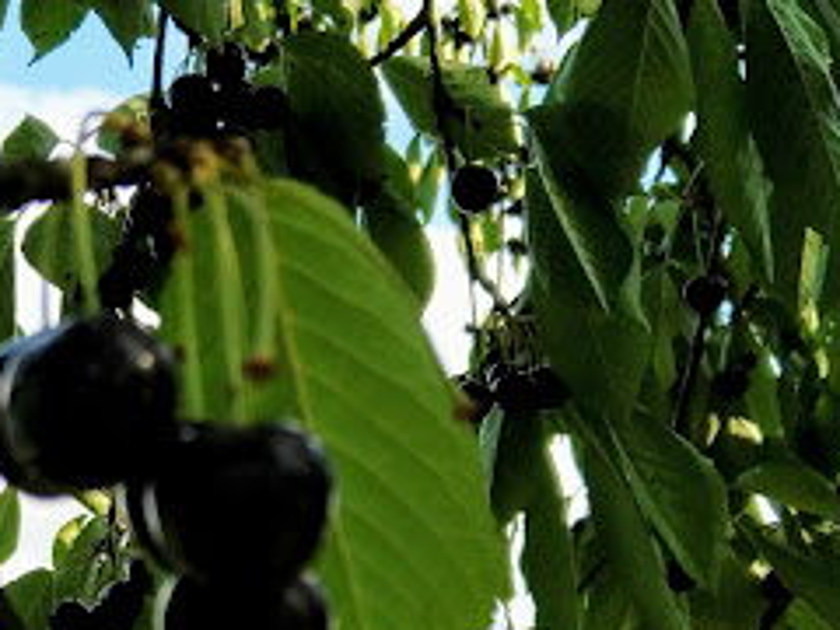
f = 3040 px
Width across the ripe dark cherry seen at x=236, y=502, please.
2.1 centimeters.
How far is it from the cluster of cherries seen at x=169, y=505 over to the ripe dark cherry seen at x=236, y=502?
1.0 centimeters.
